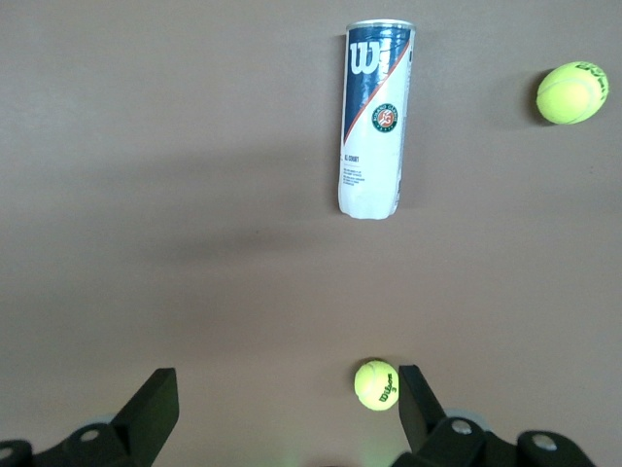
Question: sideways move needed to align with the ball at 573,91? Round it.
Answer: 30 centimeters right, approximately.

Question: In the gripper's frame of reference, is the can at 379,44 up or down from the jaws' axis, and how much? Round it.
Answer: Shift 23 centimeters up.

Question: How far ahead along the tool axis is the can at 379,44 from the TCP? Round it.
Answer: 24 centimeters.

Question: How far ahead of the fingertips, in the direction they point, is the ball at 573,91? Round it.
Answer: That'd be 26 centimeters.

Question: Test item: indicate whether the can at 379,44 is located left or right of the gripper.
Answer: Should be right.

